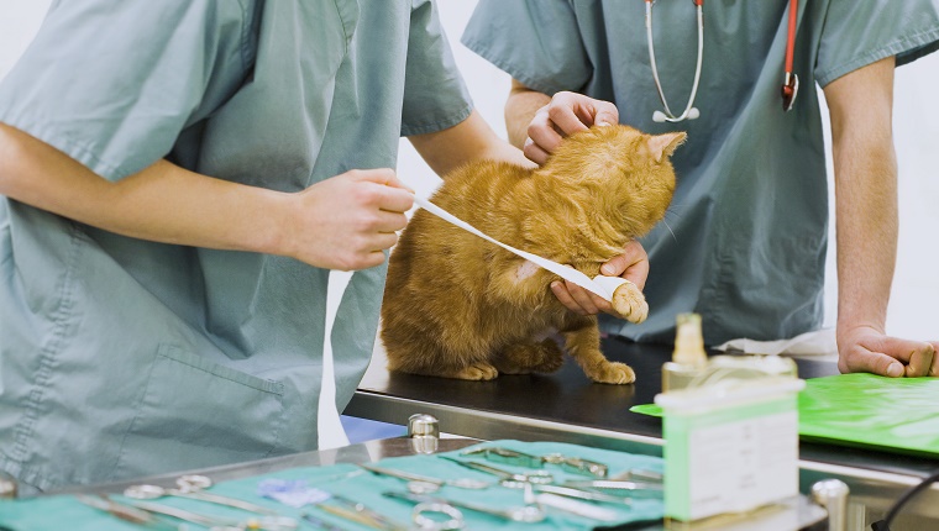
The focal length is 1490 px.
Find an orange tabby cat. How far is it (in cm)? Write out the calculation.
Position in the image: (505, 289)
Edge pixels: (389, 366), (683, 133)
Size in pixels = √((683 - 389)² + (366 - 133)²) = 375 px
Actual size ≈ 34.0 cm
Distance from the camera = focal length × actual size / size in pixels = 1490 × 34.0 / 375 = 135.1 cm
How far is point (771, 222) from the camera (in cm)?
157.4
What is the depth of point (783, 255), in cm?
159.3
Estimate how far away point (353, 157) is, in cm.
120.7
